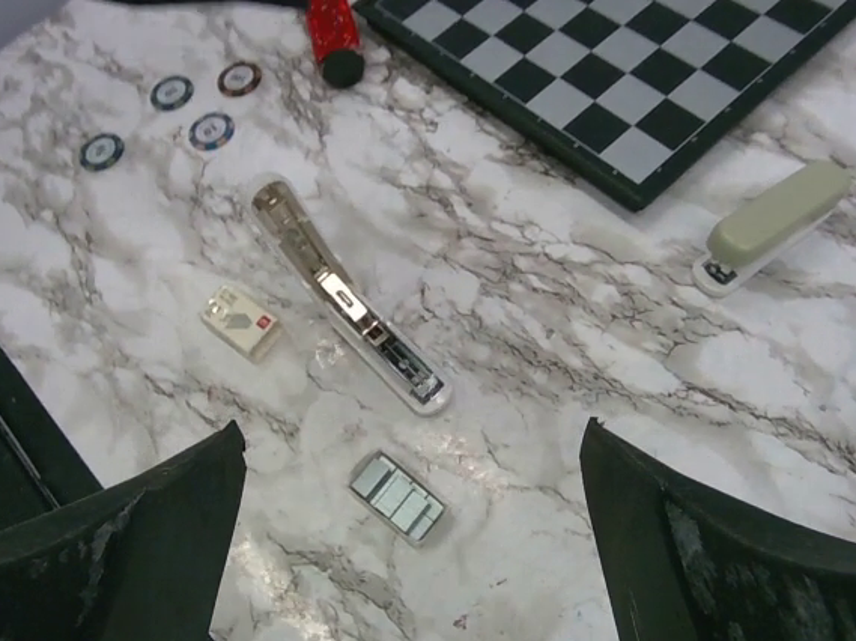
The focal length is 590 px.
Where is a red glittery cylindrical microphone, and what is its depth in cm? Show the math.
Position in the image: (333, 30)
Edge pixels: (313, 47), (358, 36)
Size in the image = √((358 - 313)² + (47 - 36)²) = 46 px
Physical size ≈ 3.8 cm
Depth = focal length · physical size / size in the image = 590 · 3.8 / 46 = 48.7 cm
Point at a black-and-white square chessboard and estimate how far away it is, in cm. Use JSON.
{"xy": [628, 89], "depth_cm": 42.6}
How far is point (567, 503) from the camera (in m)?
0.342
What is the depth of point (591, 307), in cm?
38.7
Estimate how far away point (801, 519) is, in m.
0.321
